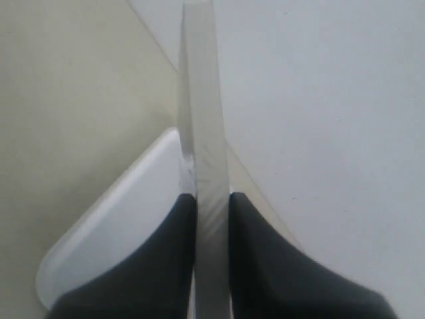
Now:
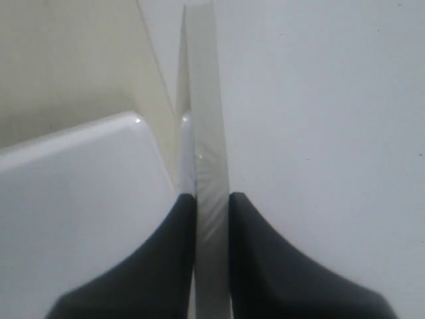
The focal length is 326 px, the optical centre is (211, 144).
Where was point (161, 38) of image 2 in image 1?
[169, 43]
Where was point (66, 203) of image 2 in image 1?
[148, 225]
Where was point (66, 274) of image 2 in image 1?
hidden
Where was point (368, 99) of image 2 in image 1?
[385, 55]
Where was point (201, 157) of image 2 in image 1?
moved
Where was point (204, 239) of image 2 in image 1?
moved
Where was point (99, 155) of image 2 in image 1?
[157, 175]
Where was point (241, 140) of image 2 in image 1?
[272, 118]
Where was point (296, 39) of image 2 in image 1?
[301, 15]
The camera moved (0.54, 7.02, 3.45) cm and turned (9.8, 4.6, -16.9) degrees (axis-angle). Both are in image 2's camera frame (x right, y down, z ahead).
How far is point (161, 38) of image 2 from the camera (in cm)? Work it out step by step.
Same point in image 1: (169, 43)
Lens distortion: small
With the camera's turn undone = (169, 43) rotated by (-9.8, -4.6, 16.9) degrees = (167, 89)
Disparity in y = 89 - 38 = 51 px
Pixels from centre = 89 - 144 = -55 px
Depth = (focal length × move down - pixels from centre × move ahead) / disparity = (326 × 7.02 - (-55) × 3.45) / 51 = (2288.52 - (-189.75)) / 51 = 2478.27 / 51 = 48.6 cm
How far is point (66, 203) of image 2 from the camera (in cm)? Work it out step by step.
Same point in image 1: (148, 225)
Lens distortion: small
With the camera's turn undone = (148, 225) rotated by (-9.8, -4.6, 16.9) degrees = (85, 261)
Disparity in y = 261 - 203 = 58 px
Pixels from centre = 261 - 144 = 117 px
Depth = (focal length × move down - pixels from centre × move ahead) / disparity = (326 × 7.02 - 117 × 3.45) / 58 = (2288.52 - 403.65) / 58 = 1884.87 / 58 = 32.5 cm
